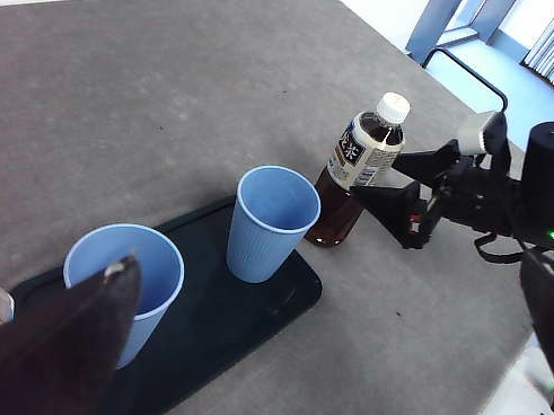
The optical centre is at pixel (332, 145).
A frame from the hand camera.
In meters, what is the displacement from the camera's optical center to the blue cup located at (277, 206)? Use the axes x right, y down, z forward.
[-0.060, 0.067, 0.555]
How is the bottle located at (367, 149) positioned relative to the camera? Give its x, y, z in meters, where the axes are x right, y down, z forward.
[0.037, 0.004, 0.536]
